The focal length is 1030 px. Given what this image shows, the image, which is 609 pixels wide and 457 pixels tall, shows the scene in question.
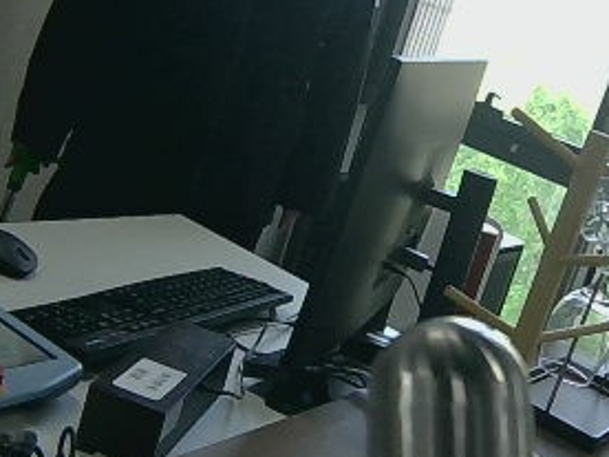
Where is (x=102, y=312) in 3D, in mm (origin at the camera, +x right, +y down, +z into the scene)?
(-245, 102, 1277)

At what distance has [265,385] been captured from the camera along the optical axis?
1.25 meters

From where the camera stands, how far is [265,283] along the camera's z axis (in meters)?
1.53

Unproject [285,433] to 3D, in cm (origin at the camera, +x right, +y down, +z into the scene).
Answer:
(-1.6, 18.6, 93.5)

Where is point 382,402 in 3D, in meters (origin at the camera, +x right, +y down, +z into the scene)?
(0.011, 0.025, 0.145)

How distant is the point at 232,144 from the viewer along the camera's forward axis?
6.005 feet

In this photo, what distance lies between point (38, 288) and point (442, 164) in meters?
0.54

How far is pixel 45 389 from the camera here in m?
1.03

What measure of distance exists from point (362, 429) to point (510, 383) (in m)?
0.86

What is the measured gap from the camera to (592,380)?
128.3cm

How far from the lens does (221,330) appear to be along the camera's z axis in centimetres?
138.9

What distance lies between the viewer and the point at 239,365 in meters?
1.29

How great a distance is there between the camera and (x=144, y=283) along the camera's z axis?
142.2 centimetres

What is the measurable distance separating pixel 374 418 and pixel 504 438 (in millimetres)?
19

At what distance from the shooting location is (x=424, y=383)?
0.14 meters
